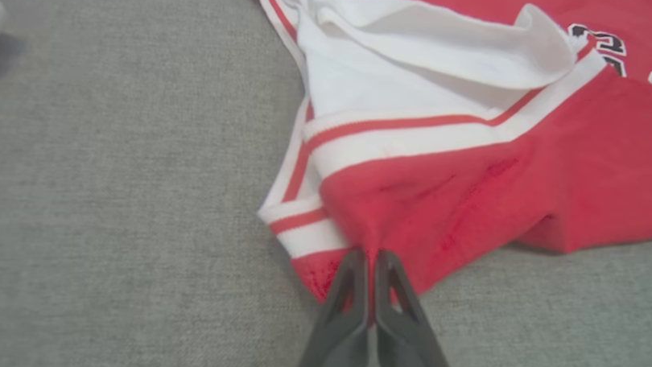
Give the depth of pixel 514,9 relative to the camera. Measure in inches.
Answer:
It's 8.7in away.
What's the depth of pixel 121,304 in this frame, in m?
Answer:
I'd say 0.114m.
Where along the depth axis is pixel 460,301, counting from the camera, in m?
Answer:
I'd say 0.124m.
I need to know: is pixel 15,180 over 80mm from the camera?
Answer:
yes
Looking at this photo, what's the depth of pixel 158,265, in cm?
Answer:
It's 12.1cm away.
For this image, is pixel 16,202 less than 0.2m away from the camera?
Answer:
yes
